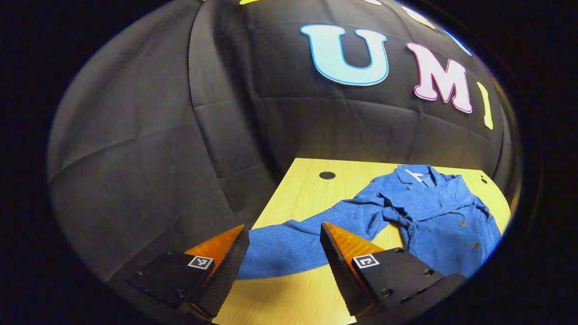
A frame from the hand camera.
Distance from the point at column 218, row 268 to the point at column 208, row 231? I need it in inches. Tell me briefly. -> 27 inches or so.
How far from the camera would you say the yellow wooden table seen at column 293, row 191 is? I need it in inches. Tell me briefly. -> Approximately 18 inches.
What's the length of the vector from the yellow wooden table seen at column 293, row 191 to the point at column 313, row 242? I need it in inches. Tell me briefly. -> ~8 inches
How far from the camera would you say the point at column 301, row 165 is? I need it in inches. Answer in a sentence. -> It's 24 inches away.
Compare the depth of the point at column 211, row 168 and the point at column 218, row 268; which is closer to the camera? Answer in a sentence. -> It's the point at column 218, row 268.
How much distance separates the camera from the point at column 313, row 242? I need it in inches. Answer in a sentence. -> The camera is 11 inches from the point at column 313, row 242.
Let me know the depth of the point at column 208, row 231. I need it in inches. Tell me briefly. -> Roughly 23 inches.
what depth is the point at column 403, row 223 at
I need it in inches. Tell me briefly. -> Close to 10 inches.
